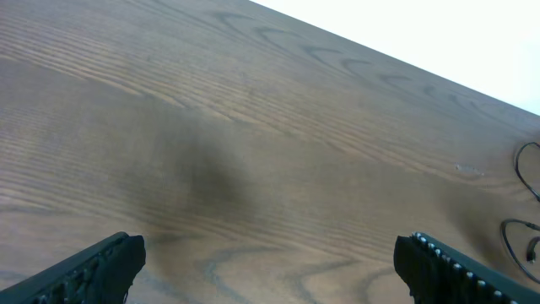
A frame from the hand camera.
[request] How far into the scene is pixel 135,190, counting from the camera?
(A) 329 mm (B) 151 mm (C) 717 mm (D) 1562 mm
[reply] (A)
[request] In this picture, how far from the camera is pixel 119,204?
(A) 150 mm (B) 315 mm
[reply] (B)
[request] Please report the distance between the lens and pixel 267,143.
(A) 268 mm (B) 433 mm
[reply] (B)
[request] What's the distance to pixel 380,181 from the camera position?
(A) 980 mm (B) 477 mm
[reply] (B)
